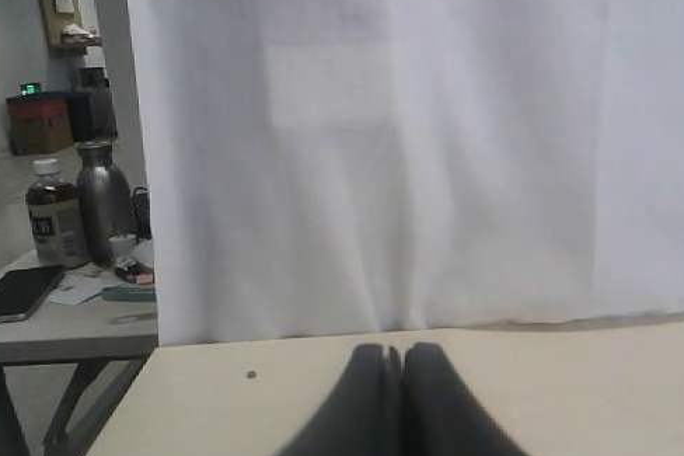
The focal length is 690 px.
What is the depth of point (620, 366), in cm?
63.7
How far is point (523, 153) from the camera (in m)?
0.69
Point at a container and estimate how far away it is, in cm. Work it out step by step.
Location: (52, 198)
Edges: (45, 159), (63, 264)
Size in the image = √((63 - 45)² + (264 - 159)²) = 107 px
Physical size ≈ 16.1 cm
Distance from the camera = focal length × physical size / size in the image = 690 × 16.1 / 107 = 103.8 cm
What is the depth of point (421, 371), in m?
0.10
